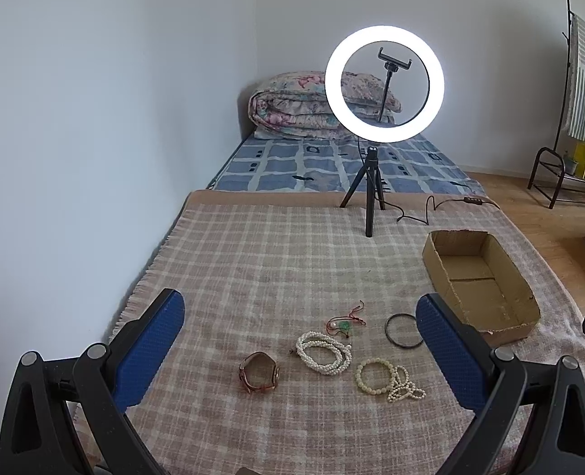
> I want the depth gap: how far behind the brown watch at (259, 372) is the folded quilt at (297, 107)?
[A] 164.0 centimeters
[B] 316.6 centimeters
[C] 84.9 centimeters
[C] 84.9 centimeters
> Depth reading at the green pendant at (344, 325)?
[A] 21.2 centimeters
[B] 180.0 centimeters
[C] 88.2 centimeters
[D] 43.2 centimeters
[D] 43.2 centimeters
> Camera distance of the tripod at (372, 182)?
[A] 61.6 centimeters
[B] 97.5 centimeters
[C] 154.3 centimeters
[D] 244.2 centimeters
[A] 61.6 centimeters
> Along the viewing direction, how far away is the checked blanket at (261, 263)?
[A] 85.7 centimeters
[B] 23.6 centimeters
[C] 55.8 centimeters
[D] 36.3 centimeters
[C] 55.8 centimeters
> Would you say point (293, 74) is behind point (339, 304), depth-wise, from the camera's view?
[A] Yes
[B] No
[A] Yes
> the depth at point (158, 13)?
[A] 22.9 centimeters
[B] 137.7 centimeters
[C] 75.8 centimeters
[D] 41.7 centimeters
[D] 41.7 centimeters
